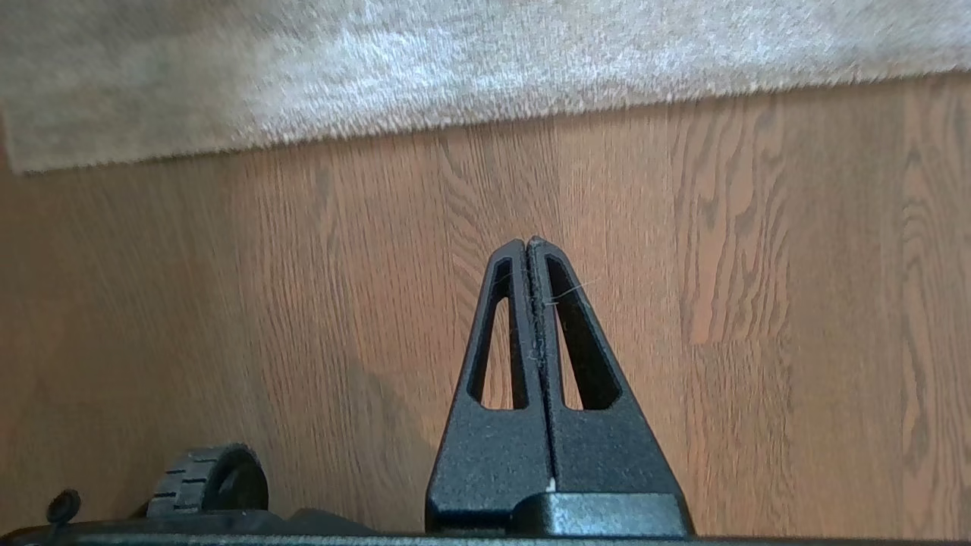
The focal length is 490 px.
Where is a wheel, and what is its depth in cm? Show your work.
Position in the image: (214, 480)
Endpoints: (159, 482), (264, 475)
Span in the image = √((264 − 159)² + (482 − 475)²) = 105 px
True span ≈ 10.7 cm
Depth = focal length × true span / span in the image = 490 × 10.7 / 105 = 49.9 cm
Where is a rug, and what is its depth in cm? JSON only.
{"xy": [142, 78], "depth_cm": 52.4}
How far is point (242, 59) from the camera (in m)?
0.520
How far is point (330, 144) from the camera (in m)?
0.539
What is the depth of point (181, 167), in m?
0.547
